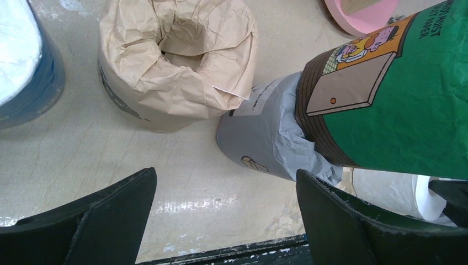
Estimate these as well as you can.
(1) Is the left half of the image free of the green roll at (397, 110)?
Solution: yes
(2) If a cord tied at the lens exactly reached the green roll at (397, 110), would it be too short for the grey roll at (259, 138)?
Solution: yes
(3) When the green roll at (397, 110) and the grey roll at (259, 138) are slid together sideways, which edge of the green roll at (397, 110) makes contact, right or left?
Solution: left
